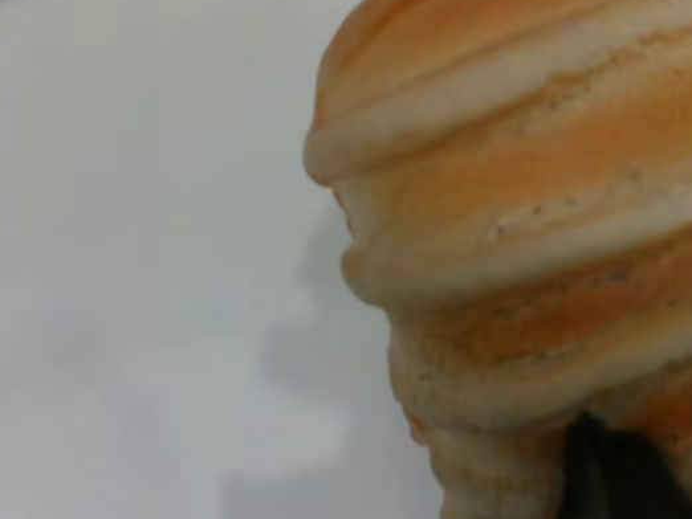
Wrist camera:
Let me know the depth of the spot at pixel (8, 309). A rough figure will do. About 14 inches from the camera.
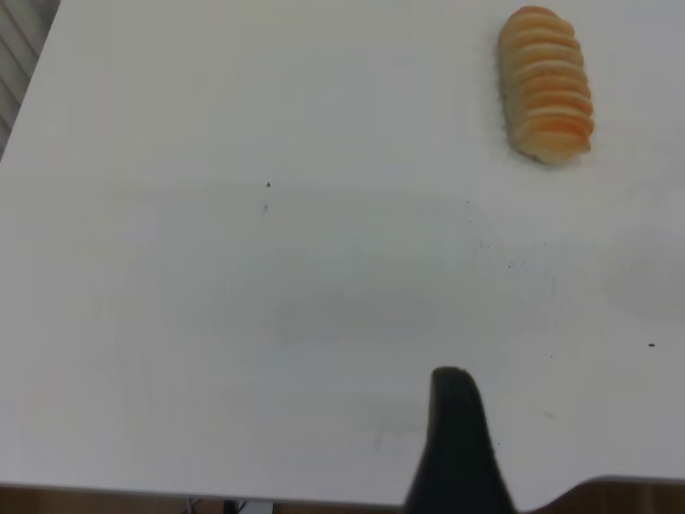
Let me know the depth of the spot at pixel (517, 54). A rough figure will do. About 21 inches from the camera.
